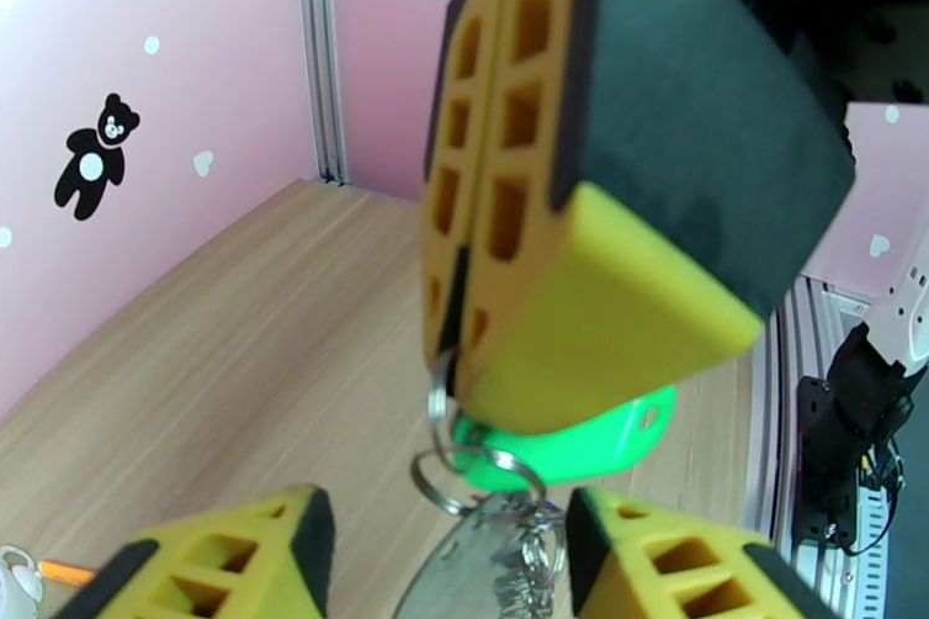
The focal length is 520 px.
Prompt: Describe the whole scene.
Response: A wood-grain table stands beside pink walls decorated with white dots, hearts and a black figure. Yellow and black gripper fingers reach in from the bottom edge, and another yellow and dark gripper comes down from the top with metal rings at its tip. A bright green plastic item is seen behind the upper gripper, and part of some robotic equipment is at the right.

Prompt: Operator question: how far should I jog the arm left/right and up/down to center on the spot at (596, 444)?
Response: right: 2.2 centimetres; up: 2.0 centimetres

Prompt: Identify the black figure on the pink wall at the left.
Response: It is a teddy bear decoration with a white circle on its belly.

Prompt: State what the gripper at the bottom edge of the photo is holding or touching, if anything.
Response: A shiny silver metal object attached to rings

